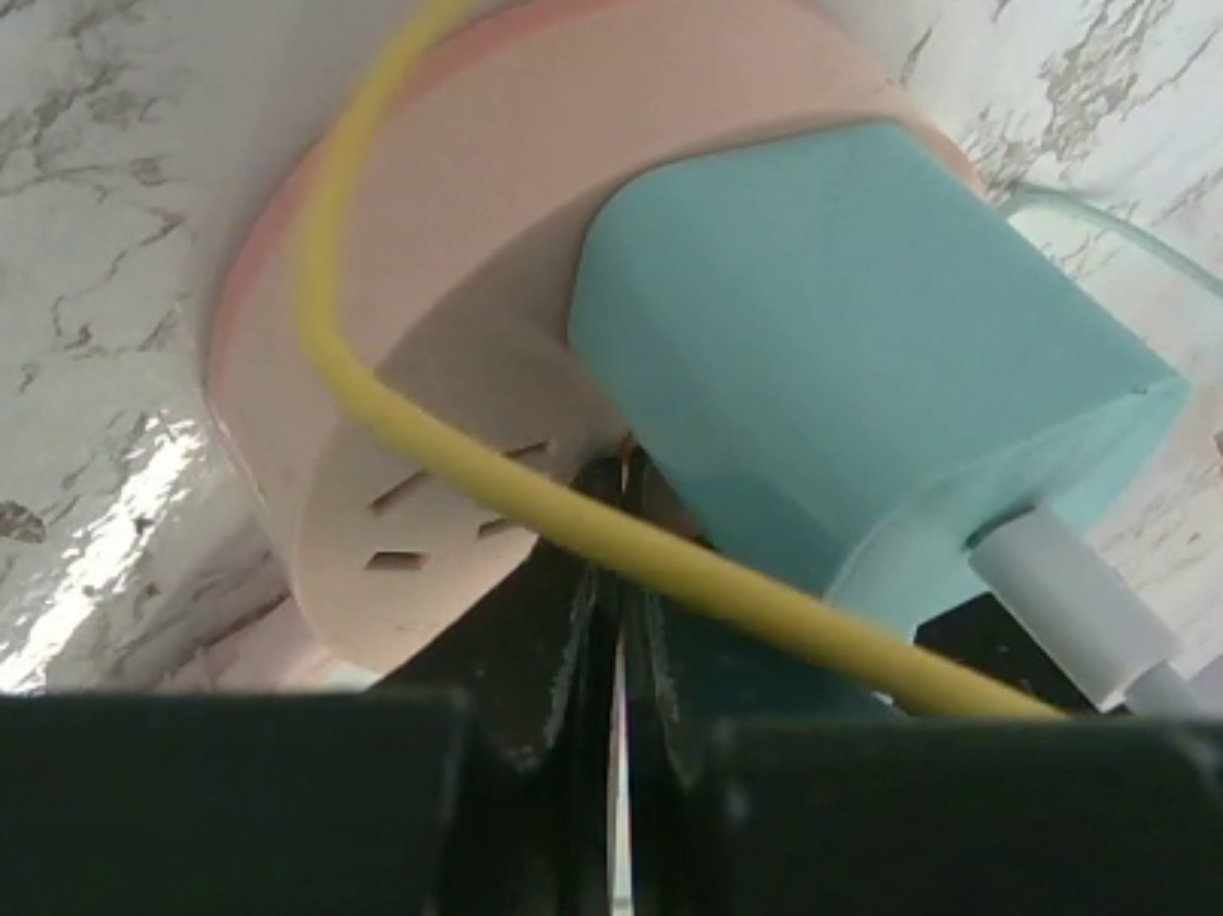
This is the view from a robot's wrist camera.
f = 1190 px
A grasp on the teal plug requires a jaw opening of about 4.5 cm.
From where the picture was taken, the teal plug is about 9.8 cm away.
